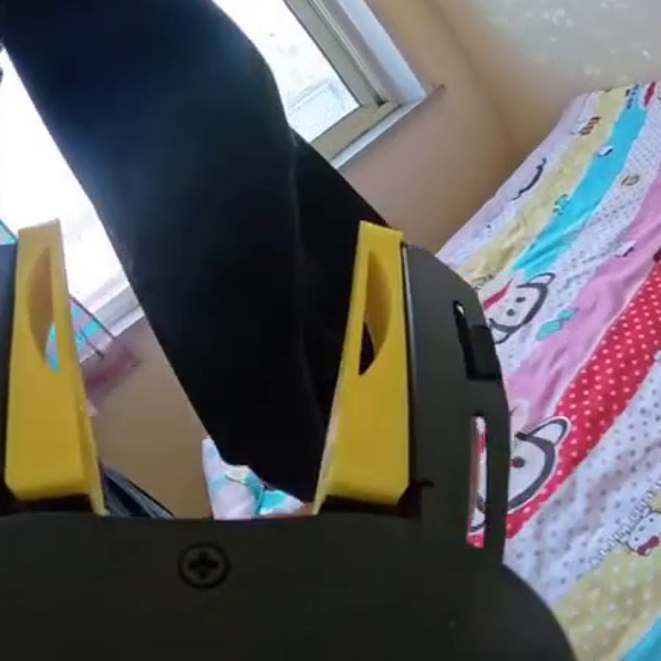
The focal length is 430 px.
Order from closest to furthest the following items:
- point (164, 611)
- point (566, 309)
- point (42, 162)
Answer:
point (164, 611)
point (566, 309)
point (42, 162)

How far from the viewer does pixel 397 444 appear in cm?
7.5

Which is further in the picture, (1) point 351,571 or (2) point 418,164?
(2) point 418,164

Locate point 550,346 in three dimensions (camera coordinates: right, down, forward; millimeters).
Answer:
(384, 42, 724)

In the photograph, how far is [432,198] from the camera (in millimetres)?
1549

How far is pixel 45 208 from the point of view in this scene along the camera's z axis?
3.977 ft

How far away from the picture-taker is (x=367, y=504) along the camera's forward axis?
0.228 feet

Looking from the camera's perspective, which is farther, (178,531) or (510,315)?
(510,315)

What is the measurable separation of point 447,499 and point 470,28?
5.951 feet

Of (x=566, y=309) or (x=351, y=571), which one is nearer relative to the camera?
(x=351, y=571)

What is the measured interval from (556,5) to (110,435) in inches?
81.66

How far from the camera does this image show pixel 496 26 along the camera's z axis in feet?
4.214

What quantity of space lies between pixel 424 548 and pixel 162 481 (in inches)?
63.74

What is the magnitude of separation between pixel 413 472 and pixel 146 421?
1.483 meters

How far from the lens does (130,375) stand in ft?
4.321

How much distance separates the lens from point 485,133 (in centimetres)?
157.6

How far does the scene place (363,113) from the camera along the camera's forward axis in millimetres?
1570

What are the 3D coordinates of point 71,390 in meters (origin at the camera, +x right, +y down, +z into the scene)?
(-0.045, 0.013, 0.066)

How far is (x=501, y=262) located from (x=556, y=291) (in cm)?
19.4

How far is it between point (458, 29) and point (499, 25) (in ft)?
0.646

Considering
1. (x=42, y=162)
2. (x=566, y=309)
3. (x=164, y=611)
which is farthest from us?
(x=42, y=162)

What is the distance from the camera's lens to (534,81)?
1369 mm

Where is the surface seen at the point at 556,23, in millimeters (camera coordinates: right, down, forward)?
(829, -921, 1110)
